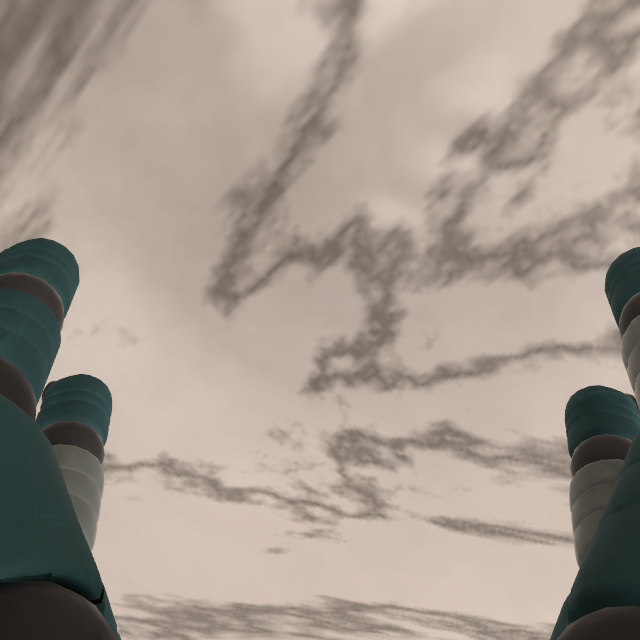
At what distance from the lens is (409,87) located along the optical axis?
0.156 meters

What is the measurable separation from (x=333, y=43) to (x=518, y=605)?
278mm

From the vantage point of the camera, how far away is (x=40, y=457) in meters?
0.062

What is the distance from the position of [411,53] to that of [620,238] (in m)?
0.091

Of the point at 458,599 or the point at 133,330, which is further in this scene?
the point at 458,599

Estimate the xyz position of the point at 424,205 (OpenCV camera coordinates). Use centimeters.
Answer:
(3.4, -3.7, 17.4)

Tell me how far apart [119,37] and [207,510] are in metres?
0.199

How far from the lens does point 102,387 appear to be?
13.6cm

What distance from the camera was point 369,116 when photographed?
0.161m

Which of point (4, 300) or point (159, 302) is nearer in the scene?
point (4, 300)

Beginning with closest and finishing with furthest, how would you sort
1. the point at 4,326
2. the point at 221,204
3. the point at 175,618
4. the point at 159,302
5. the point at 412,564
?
the point at 4,326 → the point at 221,204 → the point at 159,302 → the point at 412,564 → the point at 175,618

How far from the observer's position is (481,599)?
0.906 ft

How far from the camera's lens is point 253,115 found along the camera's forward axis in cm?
16.2

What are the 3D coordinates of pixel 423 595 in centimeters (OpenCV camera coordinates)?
(5.4, 14.3, 27.7)

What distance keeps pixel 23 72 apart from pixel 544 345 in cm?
19.5

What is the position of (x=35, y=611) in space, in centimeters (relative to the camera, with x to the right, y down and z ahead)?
(-2.3, 2.3, 4.3)

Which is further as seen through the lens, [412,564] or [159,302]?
[412,564]

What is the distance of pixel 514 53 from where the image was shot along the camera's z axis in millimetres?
150

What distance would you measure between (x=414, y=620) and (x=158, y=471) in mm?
163

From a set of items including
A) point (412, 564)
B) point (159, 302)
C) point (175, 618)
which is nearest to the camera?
point (159, 302)

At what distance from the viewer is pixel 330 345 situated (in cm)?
20.3

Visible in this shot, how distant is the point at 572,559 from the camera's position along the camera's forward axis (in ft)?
0.843
